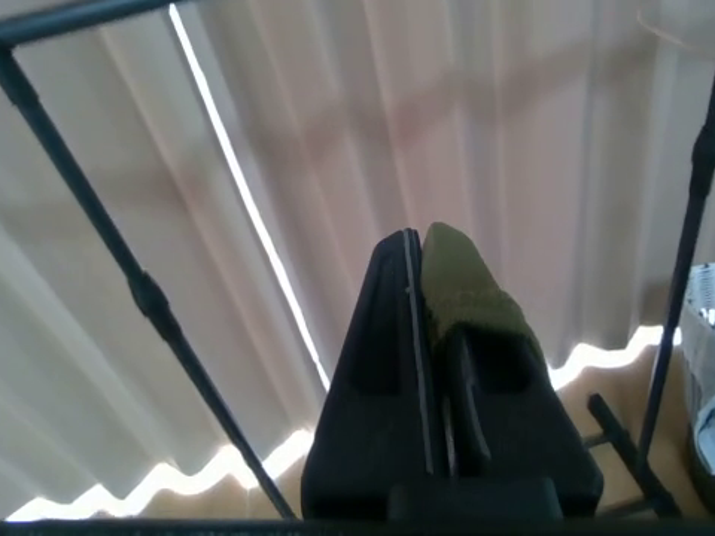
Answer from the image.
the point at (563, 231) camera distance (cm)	99.3
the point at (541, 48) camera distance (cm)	77.5
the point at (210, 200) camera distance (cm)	84.2
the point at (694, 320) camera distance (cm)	80.3
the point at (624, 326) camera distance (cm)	121.1
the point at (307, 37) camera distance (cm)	70.9
